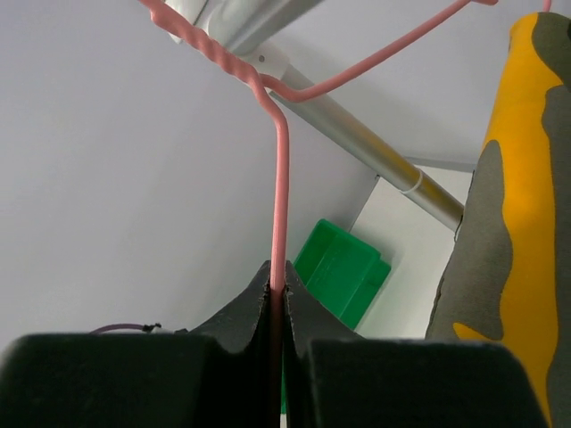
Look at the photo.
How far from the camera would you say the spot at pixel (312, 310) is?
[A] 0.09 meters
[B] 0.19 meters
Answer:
A
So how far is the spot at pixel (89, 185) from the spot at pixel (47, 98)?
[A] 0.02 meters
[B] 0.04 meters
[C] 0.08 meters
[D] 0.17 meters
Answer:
D
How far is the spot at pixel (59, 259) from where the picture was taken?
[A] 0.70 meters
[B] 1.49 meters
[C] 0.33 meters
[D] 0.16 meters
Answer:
A
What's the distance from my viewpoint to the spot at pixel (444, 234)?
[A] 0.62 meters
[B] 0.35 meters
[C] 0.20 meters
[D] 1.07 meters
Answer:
A
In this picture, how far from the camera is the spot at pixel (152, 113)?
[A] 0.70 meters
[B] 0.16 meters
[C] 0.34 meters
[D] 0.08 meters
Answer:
A
